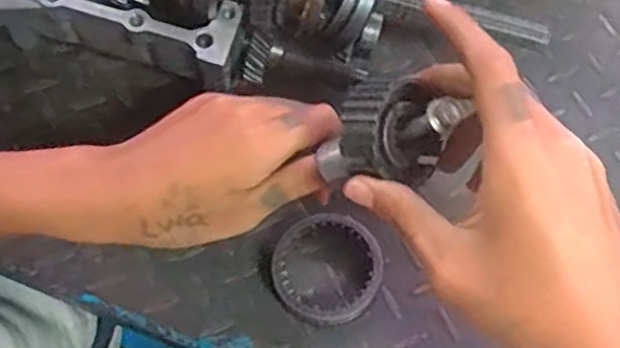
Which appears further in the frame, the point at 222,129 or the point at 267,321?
the point at 267,321

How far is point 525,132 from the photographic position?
0.300 meters

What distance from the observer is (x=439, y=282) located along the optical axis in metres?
0.322

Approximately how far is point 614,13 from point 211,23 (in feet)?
1.078

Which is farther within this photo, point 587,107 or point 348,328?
point 587,107

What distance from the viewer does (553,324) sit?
0.296 meters

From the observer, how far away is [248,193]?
15.81 inches

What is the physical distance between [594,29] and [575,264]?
1.090ft

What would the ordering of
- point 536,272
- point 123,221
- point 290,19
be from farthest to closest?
point 290,19 → point 123,221 → point 536,272

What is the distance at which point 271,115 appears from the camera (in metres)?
0.407

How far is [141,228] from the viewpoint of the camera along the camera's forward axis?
1.312 ft

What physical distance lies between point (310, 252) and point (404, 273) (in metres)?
0.065

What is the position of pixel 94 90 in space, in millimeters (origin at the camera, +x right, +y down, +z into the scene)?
(-162, -62, 546)

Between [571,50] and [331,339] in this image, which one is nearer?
[331,339]

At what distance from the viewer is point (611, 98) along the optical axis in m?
0.540

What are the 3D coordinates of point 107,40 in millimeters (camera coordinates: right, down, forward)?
(-135, -89, 484)

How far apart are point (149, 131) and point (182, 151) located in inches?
1.65

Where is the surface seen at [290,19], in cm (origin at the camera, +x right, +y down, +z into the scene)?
(-1.3, -10.0, 46.7)

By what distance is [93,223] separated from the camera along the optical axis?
395 mm

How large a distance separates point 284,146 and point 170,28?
0.387ft

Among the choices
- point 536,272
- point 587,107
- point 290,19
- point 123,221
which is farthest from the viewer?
point 587,107

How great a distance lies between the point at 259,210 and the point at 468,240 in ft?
0.445

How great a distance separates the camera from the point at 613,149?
0.522m
